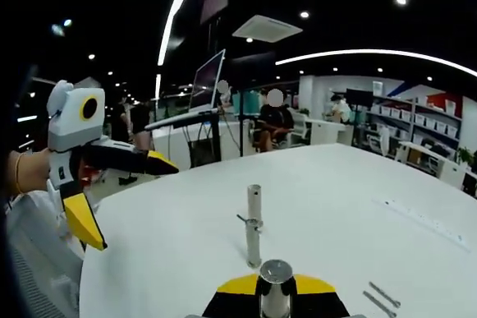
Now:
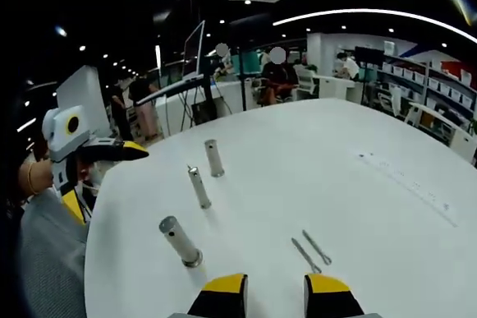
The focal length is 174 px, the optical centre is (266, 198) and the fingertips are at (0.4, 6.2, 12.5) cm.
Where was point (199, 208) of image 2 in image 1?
[244, 264]
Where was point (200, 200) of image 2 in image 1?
[250, 257]
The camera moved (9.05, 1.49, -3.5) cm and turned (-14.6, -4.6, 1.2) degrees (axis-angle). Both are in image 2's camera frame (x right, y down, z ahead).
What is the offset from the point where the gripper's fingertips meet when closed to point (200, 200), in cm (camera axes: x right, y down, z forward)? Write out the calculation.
In image 1: (250, 257)
Lens distortion: small
Corrected for the turn = (250, 257) rotated by (14.6, 4.6, -1.2) degrees = (265, 211)
Shift in x = 265 - 200 = 65 px
Pixels from centre = 265 - 266 = -1 px
Depth = (focal length * move right - pixels from centre * move ahead) / shift = (174 * 9.05 - (-1) * (-3.5)) / 65 = (1574.7 - 3.5) / 65 = 1571.2 / 65 = 24.2 cm
Right of the camera ~ -9.7 cm
Down from the camera ~ 0.4 cm
Offset = (right, down, depth) - fingertips = (-9.7, 0.4, 24.2) - (0.4, 6.2, 12.5) = (-10.1, -5.8, 11.7) cm
Between the fingers? no
